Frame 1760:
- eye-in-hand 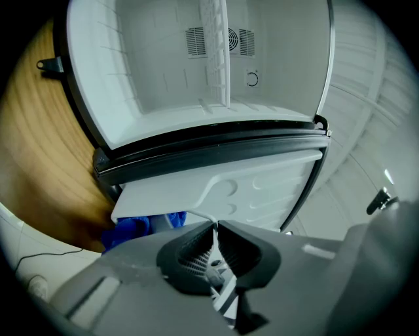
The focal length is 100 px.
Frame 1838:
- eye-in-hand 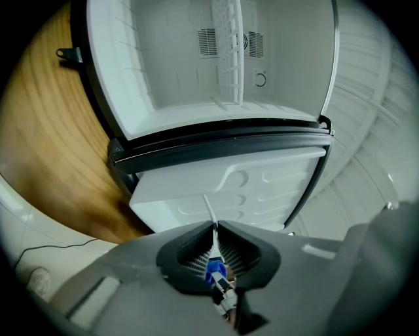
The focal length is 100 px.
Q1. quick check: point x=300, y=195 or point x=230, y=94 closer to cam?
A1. That would be point x=230, y=94.

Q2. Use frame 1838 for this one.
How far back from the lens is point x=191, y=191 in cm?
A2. About 10.2 centimeters from the camera.

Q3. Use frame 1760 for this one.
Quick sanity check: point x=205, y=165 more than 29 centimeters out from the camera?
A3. no

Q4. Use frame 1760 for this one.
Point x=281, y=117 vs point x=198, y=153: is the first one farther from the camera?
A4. yes

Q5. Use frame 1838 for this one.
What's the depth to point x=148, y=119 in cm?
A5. I'd estimate 17.6 centimeters.

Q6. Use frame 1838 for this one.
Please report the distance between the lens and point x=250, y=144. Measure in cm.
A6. The camera is 13.0 centimeters from point x=250, y=144.

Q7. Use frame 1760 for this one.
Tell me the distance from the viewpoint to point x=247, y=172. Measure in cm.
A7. Roughly 12.9 centimeters from the viewpoint.

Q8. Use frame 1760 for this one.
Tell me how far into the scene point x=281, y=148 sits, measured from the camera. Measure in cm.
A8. Maybe 12.6 centimeters.

